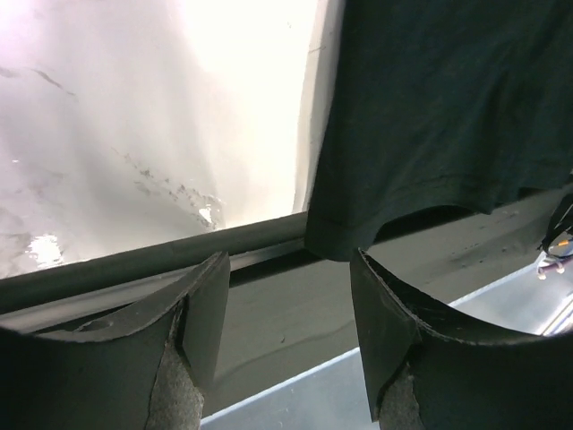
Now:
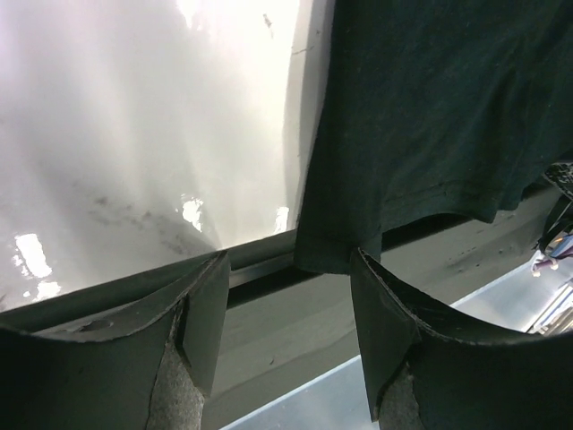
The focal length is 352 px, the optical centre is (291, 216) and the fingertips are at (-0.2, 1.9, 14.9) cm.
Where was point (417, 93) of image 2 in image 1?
[419, 89]
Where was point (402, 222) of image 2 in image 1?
[406, 212]
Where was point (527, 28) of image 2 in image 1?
[518, 33]
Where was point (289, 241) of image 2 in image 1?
[300, 226]
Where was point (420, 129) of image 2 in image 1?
[422, 123]
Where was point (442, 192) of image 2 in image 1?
[443, 184]
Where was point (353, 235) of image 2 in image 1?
[359, 222]
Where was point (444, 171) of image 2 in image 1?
[445, 164]
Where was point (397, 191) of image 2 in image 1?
[401, 181]
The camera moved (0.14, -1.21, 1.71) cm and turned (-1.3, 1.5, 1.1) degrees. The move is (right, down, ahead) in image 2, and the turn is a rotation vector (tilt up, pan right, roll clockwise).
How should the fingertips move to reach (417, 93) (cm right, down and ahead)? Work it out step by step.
Same point in image 1: (419, 89)
Lens distortion: small
Corrected for the turn = (419, 89) rotated by (1.3, -1.5, -1.1) degrees = (407, 79)
Parallax in y = 79 - 93 = -14 px
Pixels from centre = 79 - 216 = -137 px
Depth = (focal length · move down - pixels from centre · move ahead) / parallax = (352 · (-1.21) - (-137) · 1.71) / (-14) = (-425.92 - (-234.27)) / (-14) = -191.65 / (-14) = 13.7 cm
Right of the camera = (x - centre x) · depth / focal length = (417 - 291) · 13.7 / 352 = 4.9 cm
Down from the camera = (y - centre y) · depth / focal length = (93 - 216) · 13.7 / 352 = -4.8 cm
Offset = (right, down, depth) - fingertips = (4.9, -4.8, 13.7) - (-0.2, 1.9, 14.9) = (5.1, -6.7, -1.2) cm
Between the fingers? no
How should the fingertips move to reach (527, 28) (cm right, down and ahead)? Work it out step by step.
Same point in image 1: (518, 33)
Lens distortion: small
Corrected for the turn = (518, 33) rotated by (1.3, -1.5, -1.1) degrees = (504, 22)
Parallax in x = 504 - 527 = -23 px
Pixels from centre = 504 - 291 = 213 px
Depth = (focal length · move right - pixels from centre · move ahead) / parallax = (352 · 0.14 - 213 · 1.71) / (-23) = (49.28 - 364.23) / (-23) = -314.95 / (-23) = 13.7 cm
Right of the camera = (x - centre x) · depth / focal length = (527 - 291) · 13.7 / 352 = 9.2 cm
Down from the camera = (y - centre y) · depth / focal length = (28 - 216) · 13.7 / 352 = -7.3 cm
Offset = (right, down, depth) - fingertips = (9.2, -7.3, 13.7) - (-0.2, 1.9, 14.9) = (9.4, -9.2, -1.2) cm
Between the fingers? no
